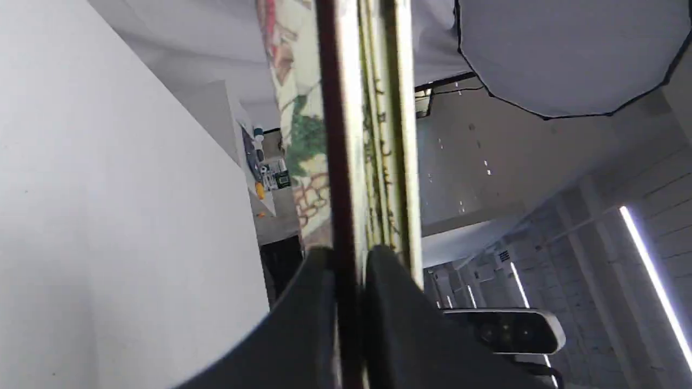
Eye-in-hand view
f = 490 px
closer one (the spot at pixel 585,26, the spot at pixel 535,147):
The spot at pixel 585,26.
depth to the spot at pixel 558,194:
4.84 metres.
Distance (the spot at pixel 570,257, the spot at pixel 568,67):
3.29 metres.
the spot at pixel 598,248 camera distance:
4.48 metres.
